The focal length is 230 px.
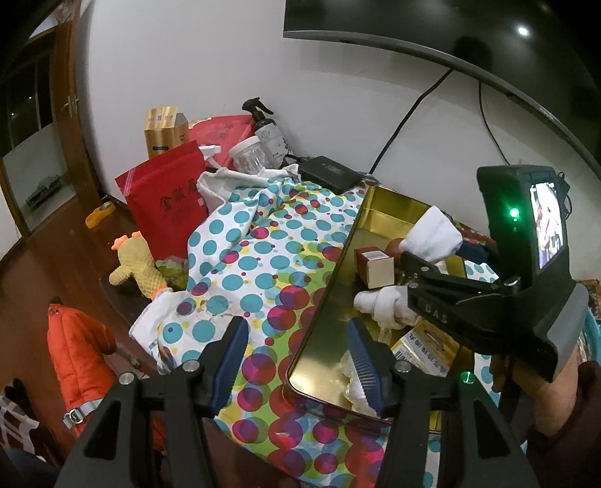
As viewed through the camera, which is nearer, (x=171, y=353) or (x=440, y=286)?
(x=440, y=286)

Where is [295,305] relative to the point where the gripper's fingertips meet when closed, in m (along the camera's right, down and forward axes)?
(-0.001, 0.015, 0.114)

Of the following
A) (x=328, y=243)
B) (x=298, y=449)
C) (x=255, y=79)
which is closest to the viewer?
(x=298, y=449)

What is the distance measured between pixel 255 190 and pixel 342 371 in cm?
34.2

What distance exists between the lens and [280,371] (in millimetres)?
192

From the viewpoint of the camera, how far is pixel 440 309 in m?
0.125

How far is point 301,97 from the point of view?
42.8 cm

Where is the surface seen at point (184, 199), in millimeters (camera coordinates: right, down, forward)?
(-185, -97, 340)

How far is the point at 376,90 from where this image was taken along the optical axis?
1.146ft

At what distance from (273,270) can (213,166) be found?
0.853 feet

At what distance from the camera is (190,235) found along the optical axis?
1.107 ft

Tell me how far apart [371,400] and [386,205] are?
0.352 meters

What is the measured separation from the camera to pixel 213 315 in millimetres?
225

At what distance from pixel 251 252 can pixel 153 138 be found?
0.334m

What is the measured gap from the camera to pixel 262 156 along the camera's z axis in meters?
0.418

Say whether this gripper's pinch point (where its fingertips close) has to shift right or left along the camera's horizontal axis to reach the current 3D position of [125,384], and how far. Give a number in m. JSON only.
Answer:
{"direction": "left", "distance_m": 0.061}

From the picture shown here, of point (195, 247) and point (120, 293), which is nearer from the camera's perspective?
point (195, 247)

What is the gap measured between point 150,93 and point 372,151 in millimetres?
843

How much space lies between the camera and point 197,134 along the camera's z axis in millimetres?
464

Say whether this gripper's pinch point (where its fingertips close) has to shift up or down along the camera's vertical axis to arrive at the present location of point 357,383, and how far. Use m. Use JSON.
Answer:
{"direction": "down", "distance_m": 0.062}

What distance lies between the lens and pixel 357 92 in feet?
1.218

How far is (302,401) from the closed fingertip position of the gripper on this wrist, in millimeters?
70

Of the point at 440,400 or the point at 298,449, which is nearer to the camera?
the point at 440,400

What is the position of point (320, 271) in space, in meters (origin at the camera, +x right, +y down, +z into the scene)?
(0.030, 0.016, 0.282)

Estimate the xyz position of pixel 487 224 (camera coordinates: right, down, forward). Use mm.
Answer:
(435, -79, 386)

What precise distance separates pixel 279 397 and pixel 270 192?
323 mm

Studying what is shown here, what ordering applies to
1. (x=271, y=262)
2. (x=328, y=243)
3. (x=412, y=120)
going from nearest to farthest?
(x=271, y=262) < (x=328, y=243) < (x=412, y=120)
